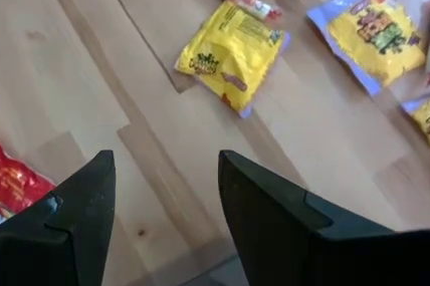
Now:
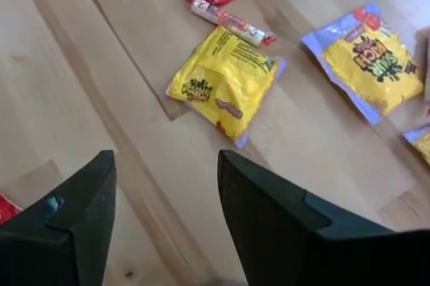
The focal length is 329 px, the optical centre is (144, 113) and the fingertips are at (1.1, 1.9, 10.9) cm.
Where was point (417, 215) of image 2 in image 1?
[409, 180]
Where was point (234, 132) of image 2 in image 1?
[239, 104]
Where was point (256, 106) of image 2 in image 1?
[260, 79]
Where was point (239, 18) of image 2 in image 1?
out of view
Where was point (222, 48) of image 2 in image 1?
[228, 23]
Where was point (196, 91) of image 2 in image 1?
[203, 65]
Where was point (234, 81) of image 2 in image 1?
[240, 55]
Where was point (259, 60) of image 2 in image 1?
[264, 34]
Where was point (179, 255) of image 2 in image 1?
[186, 216]
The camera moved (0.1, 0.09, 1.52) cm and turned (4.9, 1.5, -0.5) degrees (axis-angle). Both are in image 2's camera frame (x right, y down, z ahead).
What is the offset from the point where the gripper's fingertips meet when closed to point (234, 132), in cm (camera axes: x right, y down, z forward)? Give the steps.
Same point in image 1: (239, 104)
Lens distortion: small
Without the rotation = (239, 104) rotated by (-4.9, -1.5, 0.5) degrees = (230, 133)
Parallax in x = 230 - 234 = -4 px, too small to triangulate
Depth ≈ 22.9 cm
Right of the camera = (x - centre x) * depth / focal length = (234 - 144) * 22.9 / 329 = 6.3 cm
Down from the camera = (y - centre y) * depth / focal length = (132 - 113) * 22.9 / 329 = 1.3 cm
From the fingertips = (right, down, depth) - fingertips = (6.3, 1.3, 22.9) - (1.1, 1.9, 10.9) = (5.2, -0.6, 12.0) cm
Would the fingertips close on that exact spot? no
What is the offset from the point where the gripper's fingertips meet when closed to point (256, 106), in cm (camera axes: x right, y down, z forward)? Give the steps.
Same point in image 1: (260, 79)
Lens distortion: small
Without the rotation = (260, 79) rotated by (-4.9, -1.5, 0.5) degrees = (250, 108)
Parallax in x = 250 - 256 = -6 px, too small to triangulate
Depth ≈ 23.5 cm
Right of the camera = (x - centre x) * depth / focal length = (256 - 144) * 23.5 / 329 = 8.0 cm
Down from the camera = (y - centre y) * depth / focal length = (106 - 113) * 23.5 / 329 = -0.5 cm
From the fingertips = (right, down, depth) - fingertips = (8.0, -0.5, 23.5) - (1.1, 1.9, 10.9) = (6.9, -2.4, 12.6) cm
Would the fingertips close on that exact spot? no
